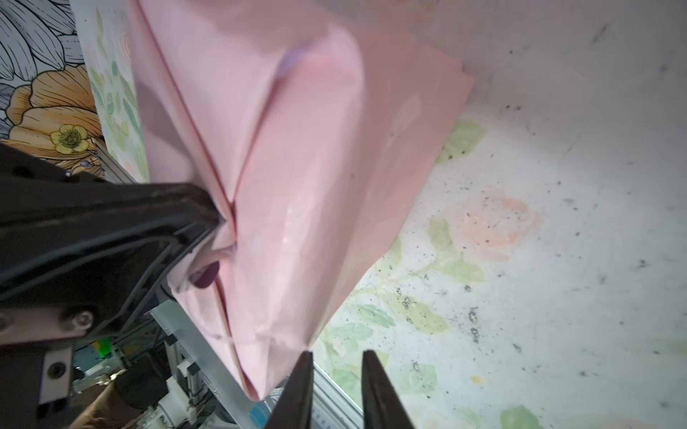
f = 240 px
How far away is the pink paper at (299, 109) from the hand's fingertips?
Around 8.6 centimeters

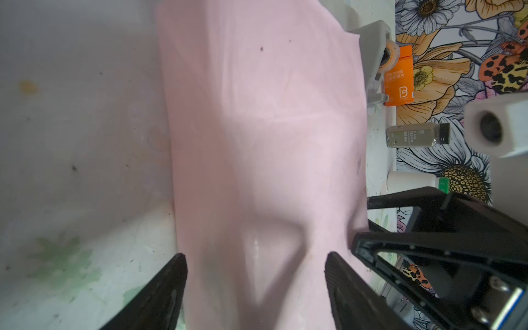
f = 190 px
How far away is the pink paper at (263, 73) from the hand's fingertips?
Around 8.4 centimeters

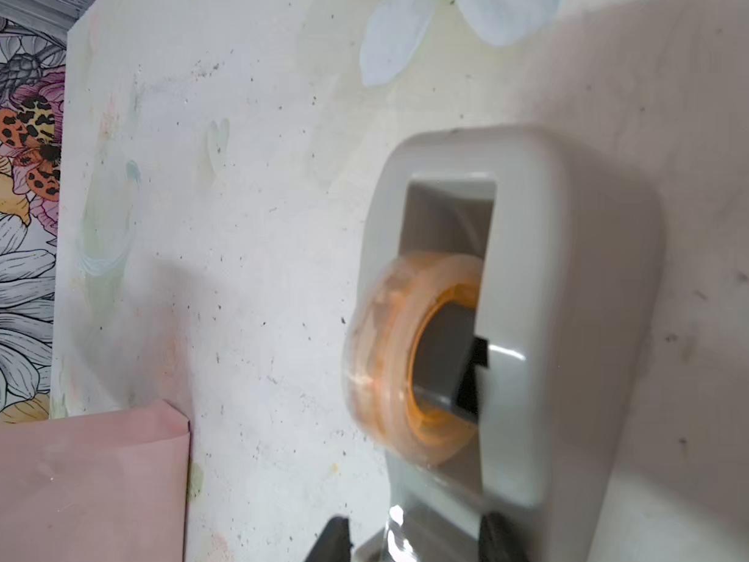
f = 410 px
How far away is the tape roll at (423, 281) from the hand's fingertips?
Around 5.6 centimeters

